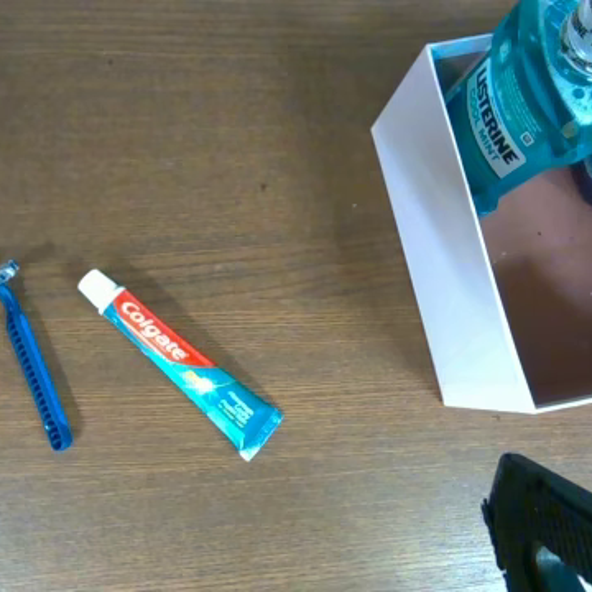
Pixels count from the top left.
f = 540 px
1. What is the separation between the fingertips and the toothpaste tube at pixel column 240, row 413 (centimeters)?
22.2 centimetres.
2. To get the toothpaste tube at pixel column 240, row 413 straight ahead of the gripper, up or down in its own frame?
Down.
